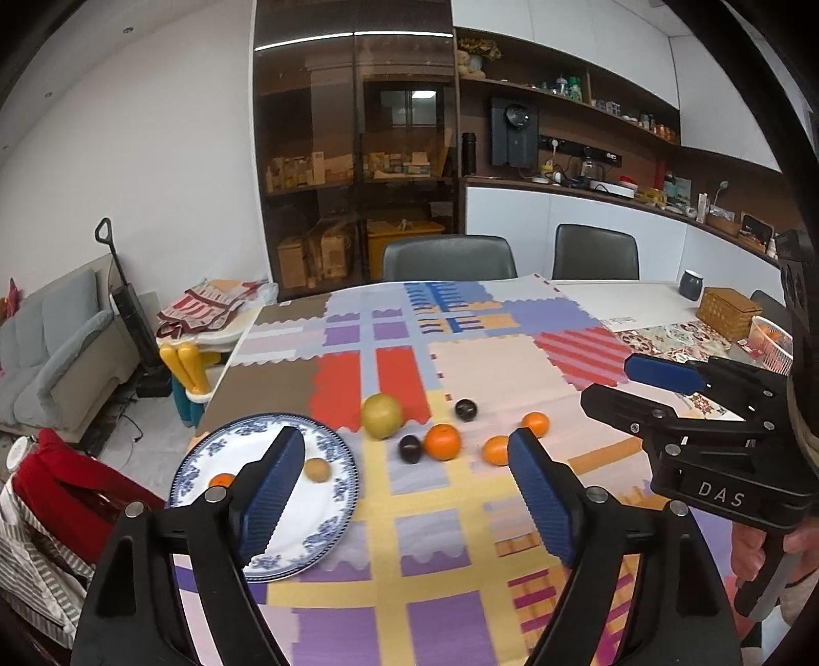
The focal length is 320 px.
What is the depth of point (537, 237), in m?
1.226
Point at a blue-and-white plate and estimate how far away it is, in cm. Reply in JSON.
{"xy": [317, 514], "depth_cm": 25.9}
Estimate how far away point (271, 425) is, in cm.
35.4
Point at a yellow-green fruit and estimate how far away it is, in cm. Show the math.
Location: (382, 415)
Endpoints: (374, 394), (389, 436)
Apparent size = sqrt((389 - 374)^2 + (436 - 394)^2) = 45 px
Physical size: about 5.0 cm
Depth = focal length * physical size / apparent size = 320 * 5.0 / 45 = 35.6 cm
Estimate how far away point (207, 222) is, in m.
1.326
